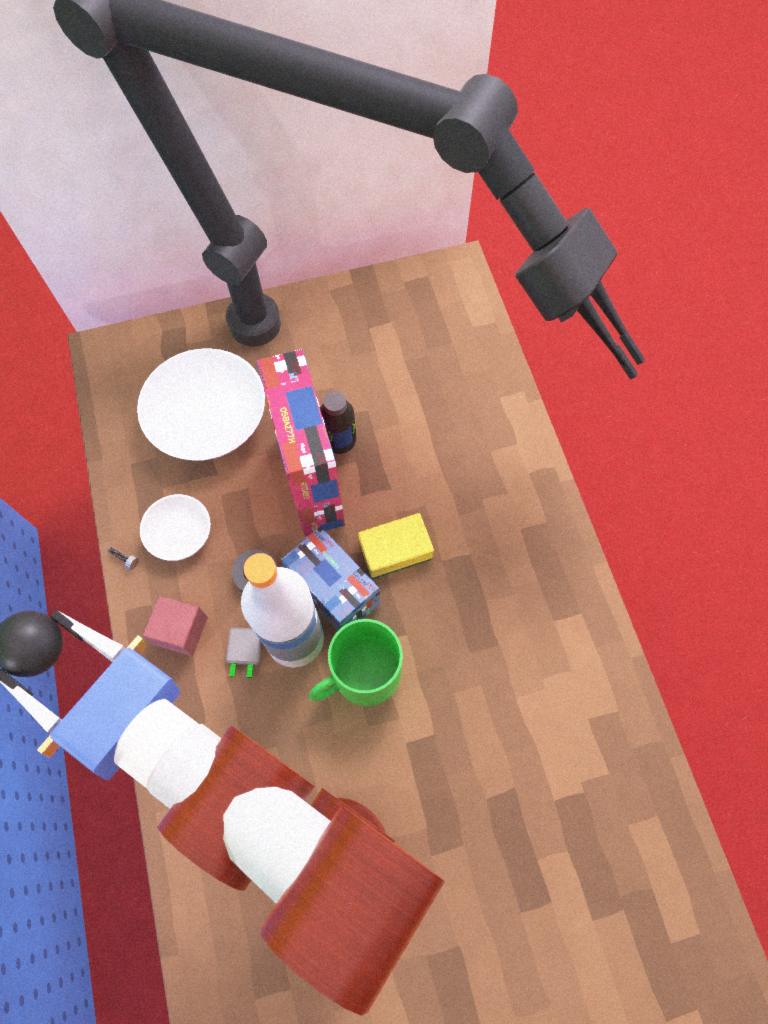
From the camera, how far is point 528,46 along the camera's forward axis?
2365 millimetres

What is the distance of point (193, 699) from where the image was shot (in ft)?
3.302

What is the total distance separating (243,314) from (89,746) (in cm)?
68.2

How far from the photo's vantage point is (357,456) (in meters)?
1.133

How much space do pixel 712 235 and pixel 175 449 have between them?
1.658 meters

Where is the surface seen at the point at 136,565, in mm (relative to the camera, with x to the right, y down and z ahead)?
(-337, 73, 1073)

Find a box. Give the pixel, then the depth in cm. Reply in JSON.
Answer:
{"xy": [302, 440], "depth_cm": 91.1}

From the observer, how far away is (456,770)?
3.188 ft

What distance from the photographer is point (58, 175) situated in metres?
1.042

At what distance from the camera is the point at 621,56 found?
2.347m

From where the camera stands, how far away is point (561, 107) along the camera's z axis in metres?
2.272

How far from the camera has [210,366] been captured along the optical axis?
1.156 meters

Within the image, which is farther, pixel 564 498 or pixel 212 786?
pixel 564 498

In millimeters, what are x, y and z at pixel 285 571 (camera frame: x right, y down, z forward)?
(-107, 64, 853)

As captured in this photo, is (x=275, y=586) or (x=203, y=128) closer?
(x=275, y=586)

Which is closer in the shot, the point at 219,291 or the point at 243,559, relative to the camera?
the point at 243,559

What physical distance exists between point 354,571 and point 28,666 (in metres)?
0.397

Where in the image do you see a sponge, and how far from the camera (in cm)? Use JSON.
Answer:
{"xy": [395, 546], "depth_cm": 104.1}

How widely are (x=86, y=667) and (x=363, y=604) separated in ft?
3.113
